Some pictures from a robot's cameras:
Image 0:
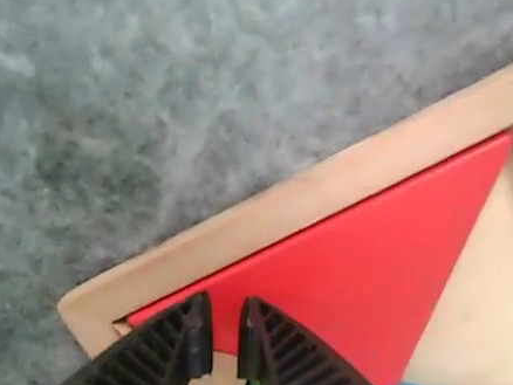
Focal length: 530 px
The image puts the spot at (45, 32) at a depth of 0.12 metres.
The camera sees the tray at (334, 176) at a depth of 0.12 metres.
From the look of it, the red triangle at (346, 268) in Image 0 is 0.12 metres from the camera.
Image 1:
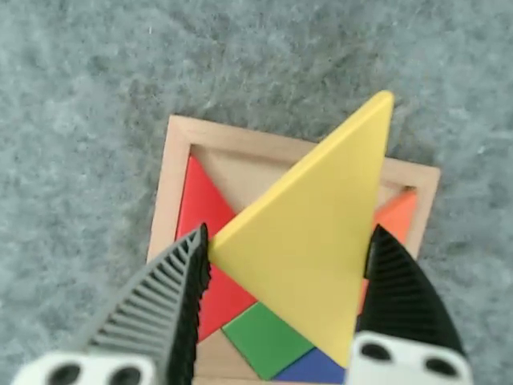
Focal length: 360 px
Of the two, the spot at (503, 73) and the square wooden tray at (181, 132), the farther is the spot at (503, 73).
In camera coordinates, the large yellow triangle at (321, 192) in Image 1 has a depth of 0.10 metres.
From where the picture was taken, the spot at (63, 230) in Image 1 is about 0.15 metres away.
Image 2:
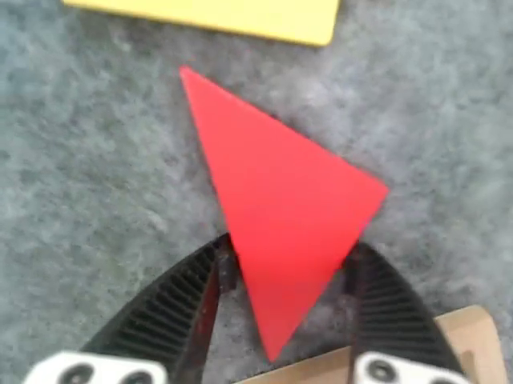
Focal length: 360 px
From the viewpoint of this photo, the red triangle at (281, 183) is 0.11 metres away.
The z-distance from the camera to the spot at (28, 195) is 0.11 metres.
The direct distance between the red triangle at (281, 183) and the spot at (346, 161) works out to 0.02 metres.
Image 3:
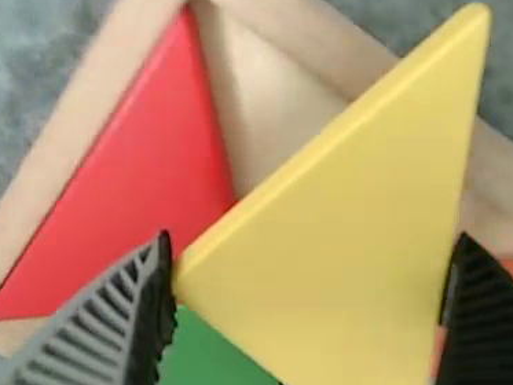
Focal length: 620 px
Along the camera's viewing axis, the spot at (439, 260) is 0.11 metres out.
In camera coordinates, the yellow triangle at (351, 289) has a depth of 0.11 metres.
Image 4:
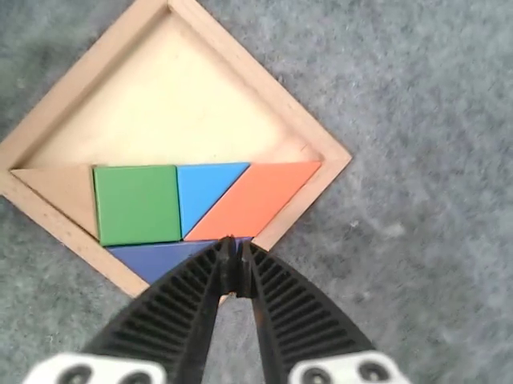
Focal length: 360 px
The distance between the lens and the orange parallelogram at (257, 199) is 0.18 metres.
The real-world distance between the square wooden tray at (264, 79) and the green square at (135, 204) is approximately 0.09 metres.
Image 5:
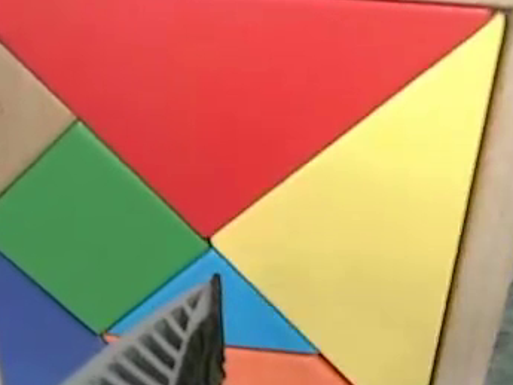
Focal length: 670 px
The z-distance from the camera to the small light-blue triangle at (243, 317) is 0.15 metres.
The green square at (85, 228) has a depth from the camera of 0.14 metres.
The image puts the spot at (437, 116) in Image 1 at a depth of 0.17 metres.
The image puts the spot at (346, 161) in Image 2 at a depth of 0.11 metres.
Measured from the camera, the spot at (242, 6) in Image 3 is 0.11 metres away.
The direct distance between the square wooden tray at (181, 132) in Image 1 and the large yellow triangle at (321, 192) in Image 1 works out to 0.07 metres.
